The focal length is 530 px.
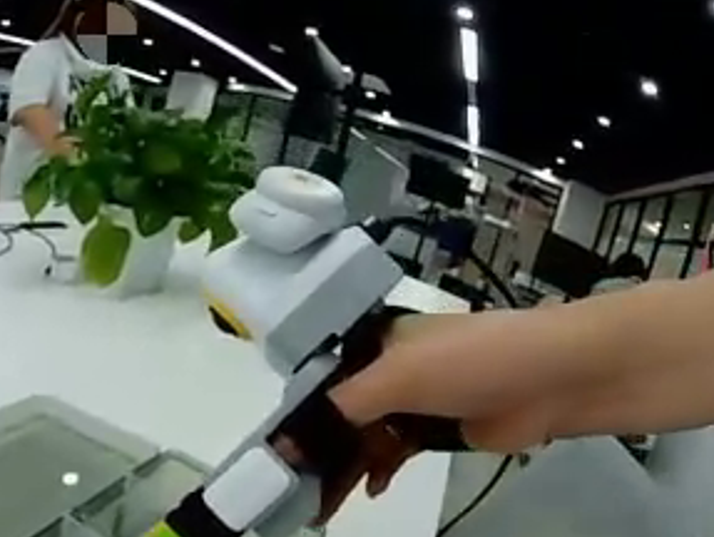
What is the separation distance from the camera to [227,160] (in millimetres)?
719

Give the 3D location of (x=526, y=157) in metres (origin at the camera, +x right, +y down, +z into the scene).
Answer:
(2.183, -1.445, 6.325)

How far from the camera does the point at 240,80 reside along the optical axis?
557.3 centimetres

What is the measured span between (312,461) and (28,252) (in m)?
0.802

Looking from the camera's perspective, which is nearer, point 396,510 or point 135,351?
point 396,510

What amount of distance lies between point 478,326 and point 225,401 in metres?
0.356

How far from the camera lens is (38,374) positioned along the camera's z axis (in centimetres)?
40.8

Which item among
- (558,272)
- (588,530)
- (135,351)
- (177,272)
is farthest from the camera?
(558,272)

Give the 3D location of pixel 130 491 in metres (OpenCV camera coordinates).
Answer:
(-0.128, 0.128, 0.262)

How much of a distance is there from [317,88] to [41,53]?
1.096 m

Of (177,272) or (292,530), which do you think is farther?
(177,272)

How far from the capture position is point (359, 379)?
0.624ft

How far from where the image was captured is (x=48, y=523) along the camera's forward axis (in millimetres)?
214

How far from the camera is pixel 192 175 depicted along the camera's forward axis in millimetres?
681

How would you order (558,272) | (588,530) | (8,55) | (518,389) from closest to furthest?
(518,389)
(588,530)
(558,272)
(8,55)

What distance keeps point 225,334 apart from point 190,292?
0.184 m

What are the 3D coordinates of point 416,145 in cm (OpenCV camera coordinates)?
(72.8, -139.8, 586.6)

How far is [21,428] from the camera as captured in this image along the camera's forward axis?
0.286 metres

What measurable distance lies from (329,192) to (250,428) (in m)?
0.310

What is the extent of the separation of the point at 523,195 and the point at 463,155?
0.798m

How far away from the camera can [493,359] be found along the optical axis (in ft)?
0.629

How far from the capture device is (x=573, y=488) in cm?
31.7

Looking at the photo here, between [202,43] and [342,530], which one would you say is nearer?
[342,530]
